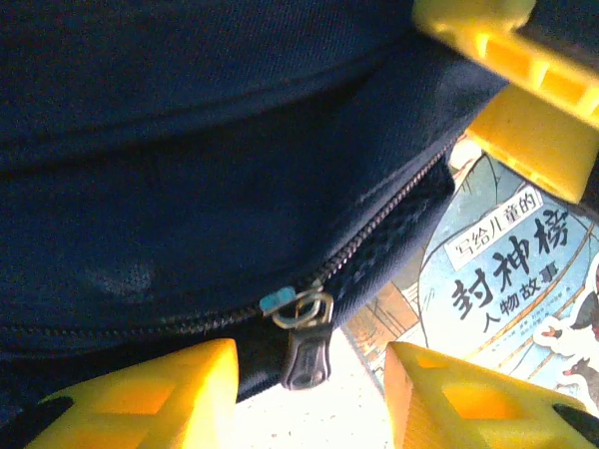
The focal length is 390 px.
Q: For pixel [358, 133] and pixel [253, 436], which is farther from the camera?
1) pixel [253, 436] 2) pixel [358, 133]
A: 1
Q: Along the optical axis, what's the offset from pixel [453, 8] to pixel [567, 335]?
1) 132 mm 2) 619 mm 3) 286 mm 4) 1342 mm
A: 1
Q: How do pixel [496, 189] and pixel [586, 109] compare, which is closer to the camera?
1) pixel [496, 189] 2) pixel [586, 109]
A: 2
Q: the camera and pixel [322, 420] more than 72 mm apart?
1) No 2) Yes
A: 2
